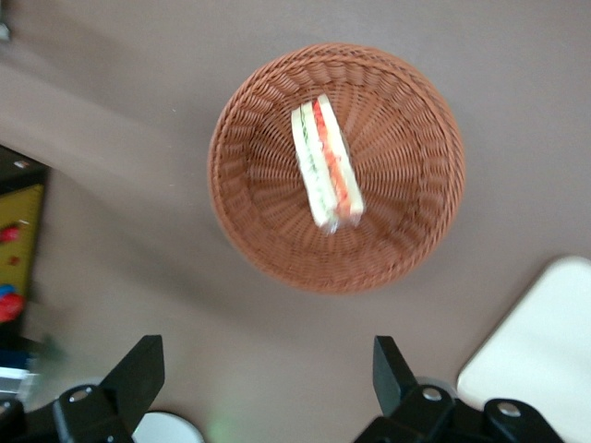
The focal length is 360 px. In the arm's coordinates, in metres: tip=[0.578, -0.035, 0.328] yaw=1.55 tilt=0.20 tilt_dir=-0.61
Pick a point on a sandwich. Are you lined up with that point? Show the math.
Sandwich: pixel (328, 164)
Where the gripper would land: (315, 184)
Error right in the image: about 0.018 m
Error up in the image: about 0.042 m
Image right, in the arm's axes = (cos(yaw), sin(yaw)) = (cos(1.55), sin(1.55)) = (0.021, 1.000)
Image up, in the arm's axes = (-sin(yaw), cos(yaw)) = (-1.000, 0.021)
Move = error right * image right + error up * image up = 0.018 * (0.021, 1.000) + 0.042 * (-1.000, 0.021) = (-0.042, 0.019) m
Goal = tip + move = (0.578, -0.035) + (-0.042, 0.019) = (0.536, -0.016) m
Length of the move = sqrt((-0.042)^2 + 0.019^2) = 0.046 m
Lined up (within 0.02 m)? 0.046 >= 0.02, so no
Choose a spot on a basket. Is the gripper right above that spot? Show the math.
Basket: pixel (249, 232)
Where the gripper would land: (315, 184)
Error right in the image: about -0.084 m
Error up in the image: about -0.057 m
Image right, in the arm's axes = (cos(yaw), sin(yaw)) = (cos(1.55), sin(1.55)) = (0.021, 1.000)
Image up, in the arm's axes = (-sin(yaw), cos(yaw)) = (-1.000, 0.021)
Move = error right * image right + error up * image up = -0.084 * (0.021, 1.000) + (-0.057) * (-1.000, 0.021) = (0.055, -0.085) m
Goal = tip + move = (0.578, -0.035) + (0.055, -0.085) = (0.633, -0.120) m
Length of the move = sqrt(0.055^2 + (-0.085)^2) = 0.101 m
Lined up (within 0.02 m)? 0.101 >= 0.02, so no
